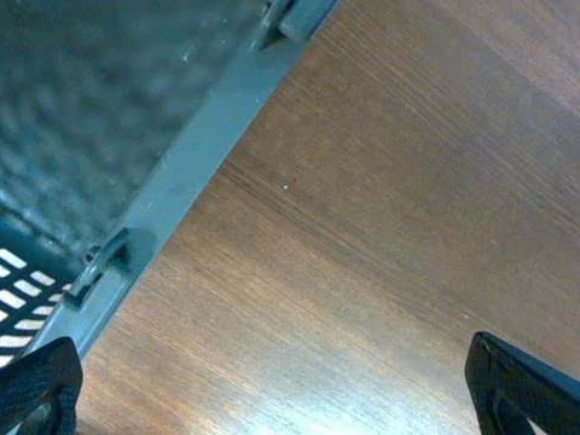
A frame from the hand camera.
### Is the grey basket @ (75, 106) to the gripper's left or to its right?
From what I can see, left.

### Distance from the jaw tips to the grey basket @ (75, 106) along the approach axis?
29.3 cm forward.

